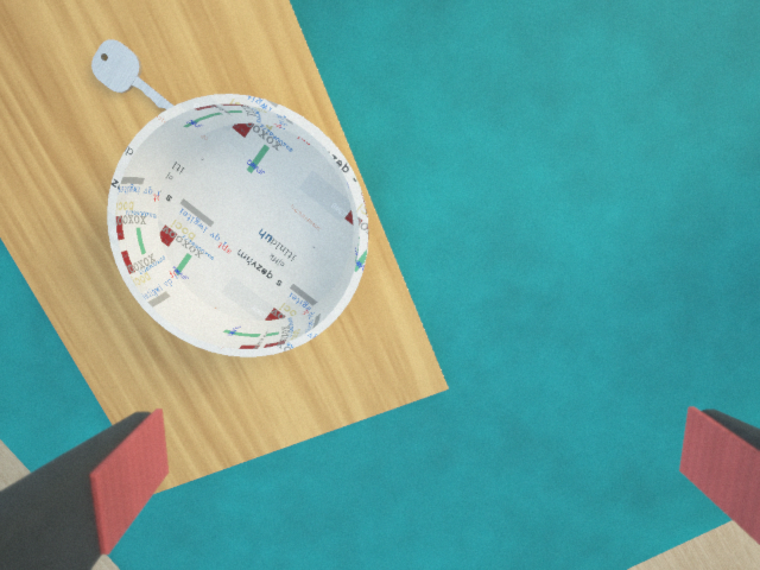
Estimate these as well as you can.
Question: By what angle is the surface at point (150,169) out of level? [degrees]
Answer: 77°

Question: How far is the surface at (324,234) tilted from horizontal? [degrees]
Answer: 0°

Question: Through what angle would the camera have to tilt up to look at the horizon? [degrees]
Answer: 76°

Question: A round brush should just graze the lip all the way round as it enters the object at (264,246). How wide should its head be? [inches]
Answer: 5 inches

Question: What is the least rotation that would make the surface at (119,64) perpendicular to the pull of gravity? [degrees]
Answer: 0°

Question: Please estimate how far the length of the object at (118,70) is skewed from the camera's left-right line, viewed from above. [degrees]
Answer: 39°

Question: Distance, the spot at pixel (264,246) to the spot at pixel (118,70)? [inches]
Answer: 5 inches

